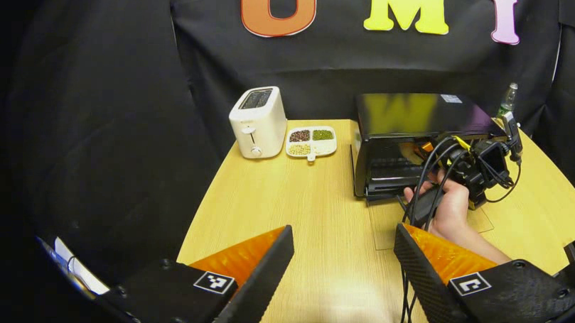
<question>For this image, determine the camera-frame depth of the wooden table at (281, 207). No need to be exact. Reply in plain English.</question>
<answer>The camera is 0.49 m from the wooden table at (281, 207).</answer>
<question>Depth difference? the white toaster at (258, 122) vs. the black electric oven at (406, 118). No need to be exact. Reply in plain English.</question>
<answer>Depth difference is 0.18 m.</answer>
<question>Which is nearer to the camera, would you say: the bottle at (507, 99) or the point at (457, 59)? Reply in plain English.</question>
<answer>It's the bottle at (507, 99).</answer>
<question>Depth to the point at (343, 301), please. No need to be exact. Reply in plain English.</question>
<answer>Estimated at 0.30 m.</answer>
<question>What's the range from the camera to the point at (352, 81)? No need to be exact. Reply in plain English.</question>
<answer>It's about 0.74 m away.</answer>
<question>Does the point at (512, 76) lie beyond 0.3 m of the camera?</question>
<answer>Yes</answer>
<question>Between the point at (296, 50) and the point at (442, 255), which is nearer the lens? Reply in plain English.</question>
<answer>The point at (442, 255), it seems.</answer>
